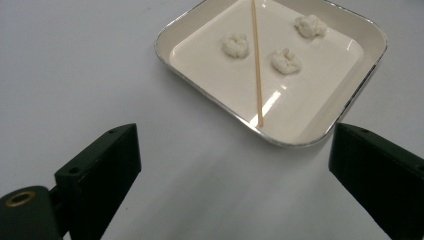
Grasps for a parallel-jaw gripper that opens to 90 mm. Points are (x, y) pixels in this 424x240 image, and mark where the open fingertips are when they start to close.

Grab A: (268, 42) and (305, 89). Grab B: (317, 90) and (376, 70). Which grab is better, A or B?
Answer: A

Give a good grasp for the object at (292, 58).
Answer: [[254, 80], [312, 49]]

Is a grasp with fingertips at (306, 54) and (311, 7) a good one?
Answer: No

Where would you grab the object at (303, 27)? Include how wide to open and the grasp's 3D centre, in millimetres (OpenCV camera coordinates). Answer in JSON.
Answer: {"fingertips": [[291, 10], [323, 50]], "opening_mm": 58, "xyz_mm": [87, -84, 200]}

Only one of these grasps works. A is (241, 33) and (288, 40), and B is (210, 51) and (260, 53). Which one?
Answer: B

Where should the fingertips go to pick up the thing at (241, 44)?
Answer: [[210, 48], [259, 51]]

